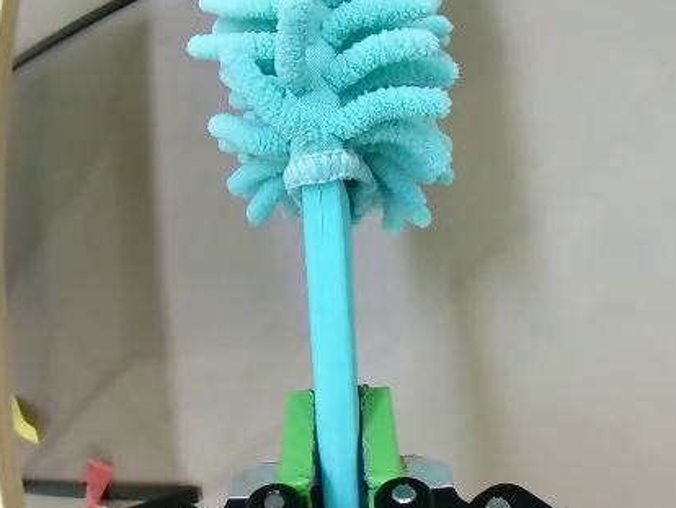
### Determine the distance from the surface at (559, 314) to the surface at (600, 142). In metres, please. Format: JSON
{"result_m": 0.099}

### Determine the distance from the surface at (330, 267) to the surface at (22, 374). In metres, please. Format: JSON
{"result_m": 0.424}

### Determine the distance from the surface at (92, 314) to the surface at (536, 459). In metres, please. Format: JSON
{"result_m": 0.325}

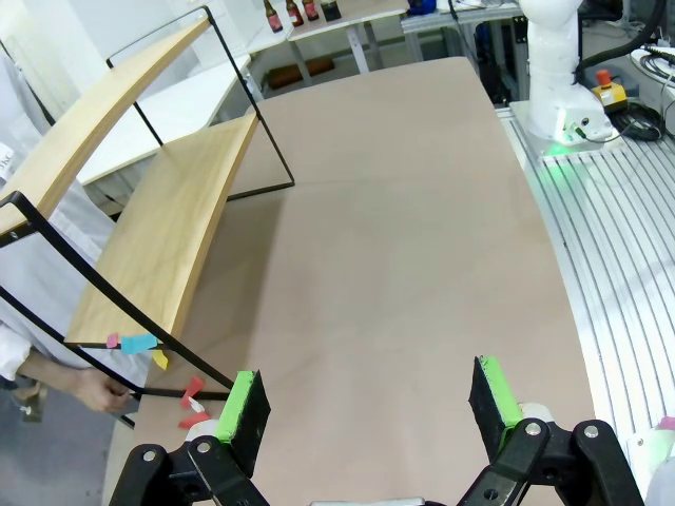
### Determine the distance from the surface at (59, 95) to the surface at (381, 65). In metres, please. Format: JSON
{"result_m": 2.328}

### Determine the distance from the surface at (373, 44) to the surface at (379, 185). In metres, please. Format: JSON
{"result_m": 2.573}

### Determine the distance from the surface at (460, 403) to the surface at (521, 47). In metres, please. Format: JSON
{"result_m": 1.915}

